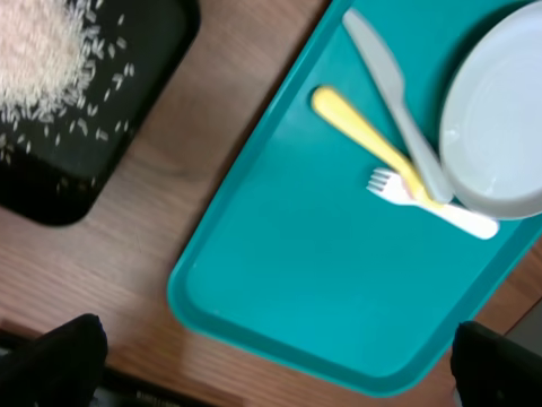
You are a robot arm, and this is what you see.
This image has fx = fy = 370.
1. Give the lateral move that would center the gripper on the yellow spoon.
4.1 centimeters right.
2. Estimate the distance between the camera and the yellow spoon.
Approx. 28.7 centimeters.
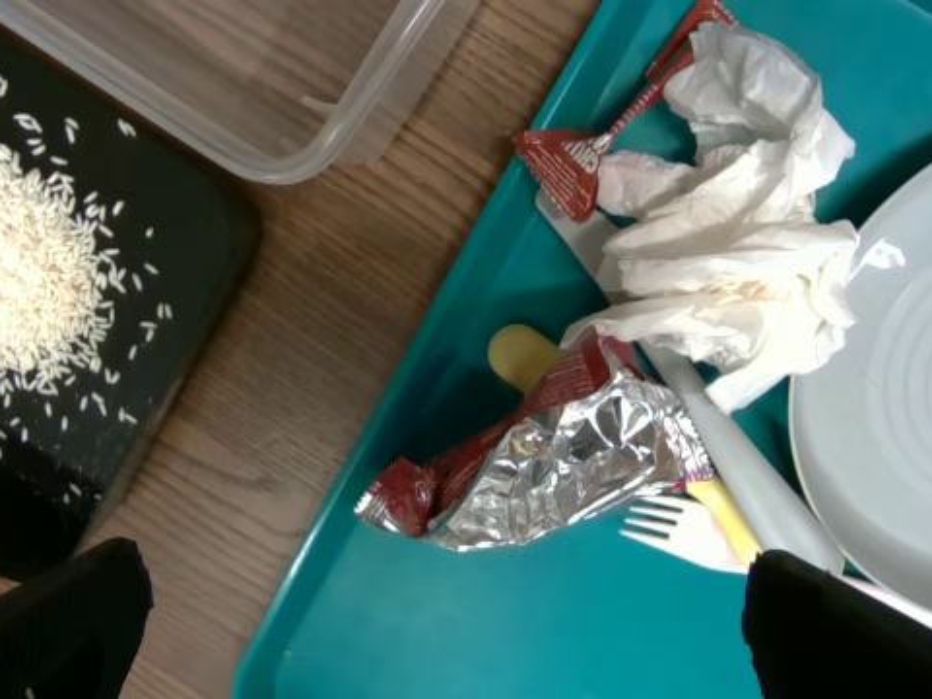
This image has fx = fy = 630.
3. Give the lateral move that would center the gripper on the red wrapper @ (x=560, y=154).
3.7 centimeters right.
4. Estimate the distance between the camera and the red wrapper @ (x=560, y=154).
Approx. 20.7 centimeters.
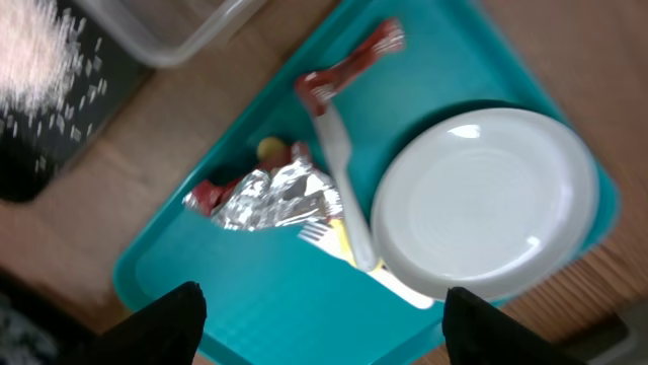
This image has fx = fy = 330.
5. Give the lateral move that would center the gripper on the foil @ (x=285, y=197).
2.8 centimeters left.
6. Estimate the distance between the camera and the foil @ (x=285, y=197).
Approx. 23.5 centimeters.
